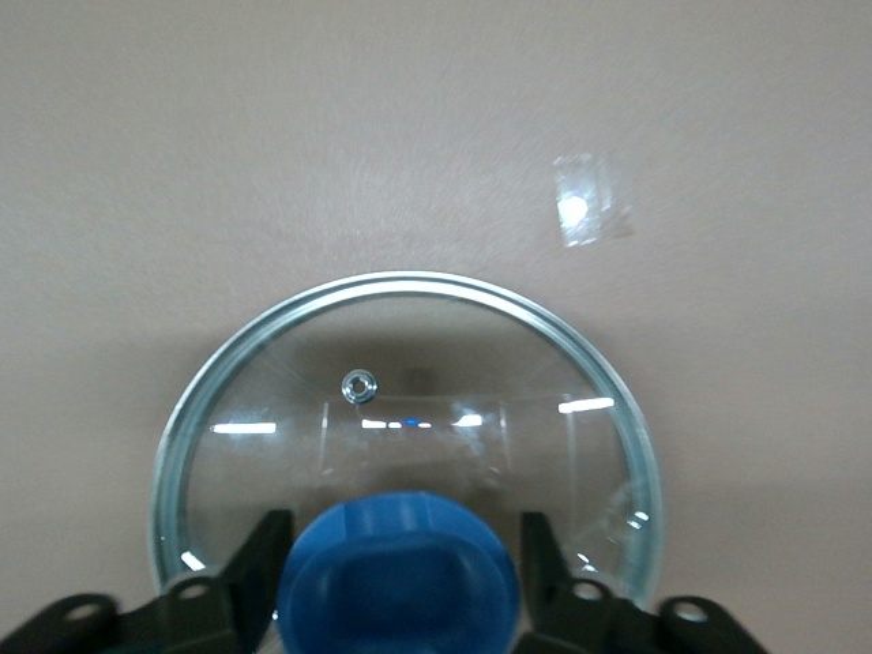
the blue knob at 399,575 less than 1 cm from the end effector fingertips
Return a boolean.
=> False
